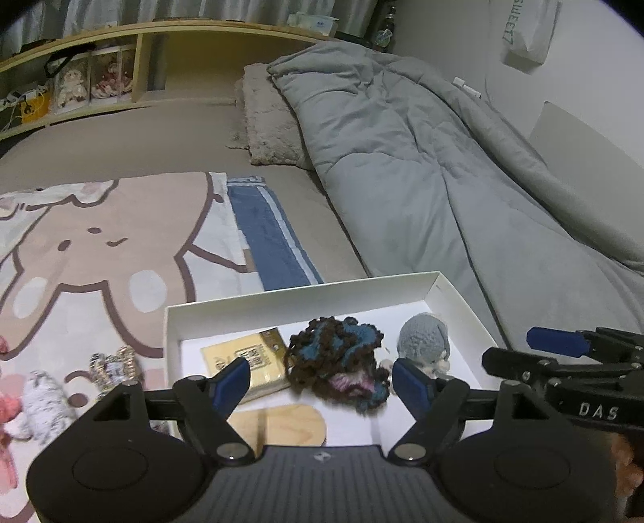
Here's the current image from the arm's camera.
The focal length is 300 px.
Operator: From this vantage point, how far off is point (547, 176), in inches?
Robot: ~17.6 inches
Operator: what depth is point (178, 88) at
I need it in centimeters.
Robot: ~87.5 centimeters
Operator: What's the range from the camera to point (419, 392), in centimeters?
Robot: ~11.1 centimeters
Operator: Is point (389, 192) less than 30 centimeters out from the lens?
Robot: No
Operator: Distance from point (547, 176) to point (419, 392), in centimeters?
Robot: ~60.5 centimeters
